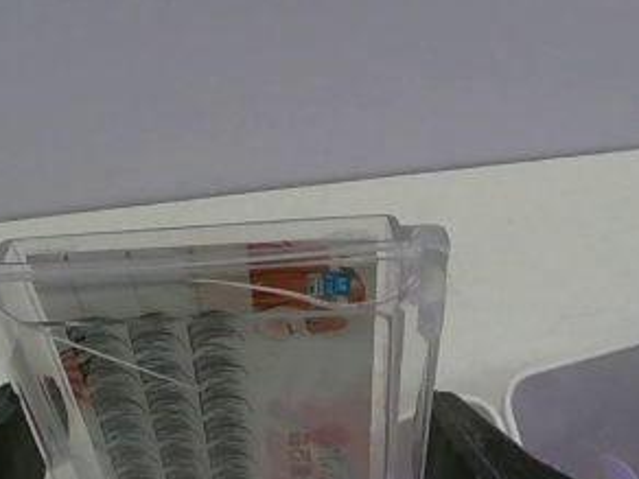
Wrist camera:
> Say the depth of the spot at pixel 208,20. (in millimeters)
~372 millimeters
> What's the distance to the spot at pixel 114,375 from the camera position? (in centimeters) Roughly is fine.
~13 centimeters
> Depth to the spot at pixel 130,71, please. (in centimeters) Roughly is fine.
~39 centimeters
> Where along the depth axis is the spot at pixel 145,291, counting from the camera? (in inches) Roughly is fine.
~5 inches
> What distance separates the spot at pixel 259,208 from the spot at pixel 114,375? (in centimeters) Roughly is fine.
~32 centimeters
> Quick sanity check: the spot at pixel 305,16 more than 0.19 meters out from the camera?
yep
